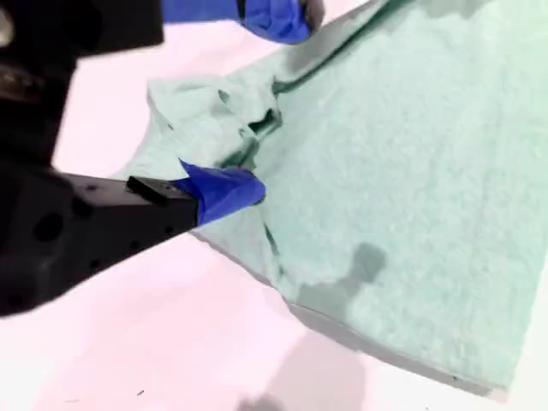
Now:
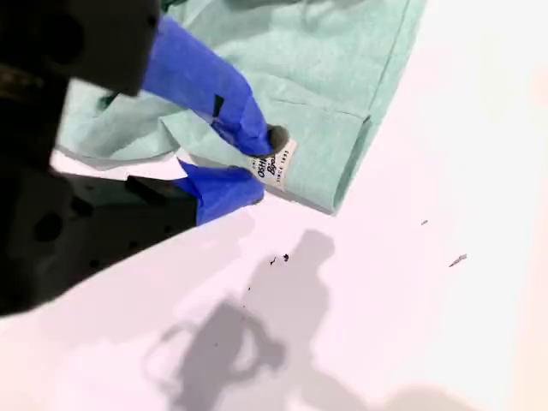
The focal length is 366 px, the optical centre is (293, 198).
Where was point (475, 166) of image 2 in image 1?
out of view
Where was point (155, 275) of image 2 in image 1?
[303, 381]
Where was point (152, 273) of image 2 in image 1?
[299, 379]
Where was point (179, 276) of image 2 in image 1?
[336, 386]
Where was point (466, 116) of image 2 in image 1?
out of view
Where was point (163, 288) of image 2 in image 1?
[316, 400]
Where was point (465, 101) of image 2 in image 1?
out of view
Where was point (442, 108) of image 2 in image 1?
out of view
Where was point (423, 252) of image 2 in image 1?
out of view
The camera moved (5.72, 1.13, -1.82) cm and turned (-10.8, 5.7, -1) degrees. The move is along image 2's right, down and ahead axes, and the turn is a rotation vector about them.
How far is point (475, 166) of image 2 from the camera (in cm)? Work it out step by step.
In image 1: out of view, so can't triangulate
Depth by eye ≈ 13.8 cm
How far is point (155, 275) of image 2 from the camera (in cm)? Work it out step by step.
In image 1: (303, 381)
Lens distortion: too large to triangulate
Depth by eye ≈ 19.1 cm
